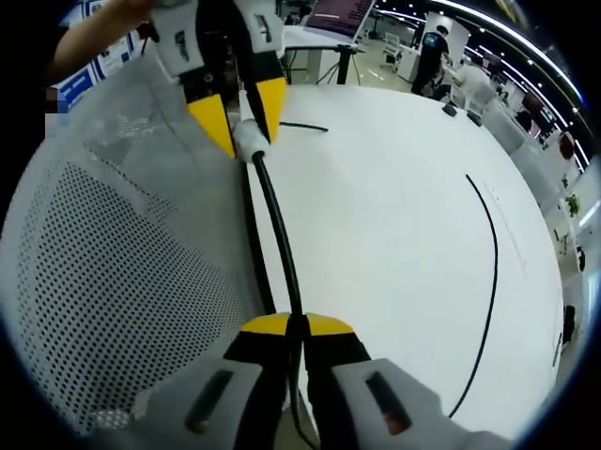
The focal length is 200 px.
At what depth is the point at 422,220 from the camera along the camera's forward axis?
26.8cm

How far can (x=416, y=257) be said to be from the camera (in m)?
0.239

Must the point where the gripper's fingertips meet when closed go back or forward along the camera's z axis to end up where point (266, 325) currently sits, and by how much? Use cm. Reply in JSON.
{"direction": "back", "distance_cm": 3.7}

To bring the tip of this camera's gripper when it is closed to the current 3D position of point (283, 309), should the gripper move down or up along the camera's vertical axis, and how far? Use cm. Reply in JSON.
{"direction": "down", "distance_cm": 2.6}

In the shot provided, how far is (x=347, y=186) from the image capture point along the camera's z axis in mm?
286

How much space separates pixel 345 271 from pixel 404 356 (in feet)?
0.442

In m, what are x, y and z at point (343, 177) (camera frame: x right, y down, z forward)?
(0.064, -0.077, 0.294)

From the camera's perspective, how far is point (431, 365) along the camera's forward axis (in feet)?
0.549

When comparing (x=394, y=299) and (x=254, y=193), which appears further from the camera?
(x=254, y=193)

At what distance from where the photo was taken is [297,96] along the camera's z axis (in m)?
0.421

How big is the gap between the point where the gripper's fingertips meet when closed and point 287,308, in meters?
0.081

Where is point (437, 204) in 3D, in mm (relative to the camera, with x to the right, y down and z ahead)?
(238, -40, 287)

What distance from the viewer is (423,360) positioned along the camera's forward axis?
17.2cm

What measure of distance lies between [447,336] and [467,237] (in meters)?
0.178

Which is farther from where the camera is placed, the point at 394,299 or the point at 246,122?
the point at 394,299

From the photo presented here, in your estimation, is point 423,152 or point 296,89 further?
point 296,89

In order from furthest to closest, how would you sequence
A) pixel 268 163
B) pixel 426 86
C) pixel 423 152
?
1. pixel 426 86
2. pixel 423 152
3. pixel 268 163

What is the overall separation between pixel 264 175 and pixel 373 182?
9.26 inches

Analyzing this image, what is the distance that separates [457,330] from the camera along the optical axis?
0.188 m

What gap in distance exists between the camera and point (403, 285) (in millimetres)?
219

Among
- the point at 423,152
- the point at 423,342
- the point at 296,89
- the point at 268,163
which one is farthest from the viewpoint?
the point at 296,89

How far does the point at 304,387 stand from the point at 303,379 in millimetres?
11

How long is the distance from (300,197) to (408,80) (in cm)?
434.7

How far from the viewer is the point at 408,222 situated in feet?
0.867

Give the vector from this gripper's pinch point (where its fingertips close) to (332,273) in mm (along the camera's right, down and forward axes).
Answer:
(32, -9, 98)

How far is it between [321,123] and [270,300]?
34.0 centimetres

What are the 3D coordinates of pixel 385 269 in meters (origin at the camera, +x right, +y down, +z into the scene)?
(0.105, 0.053, 0.228)
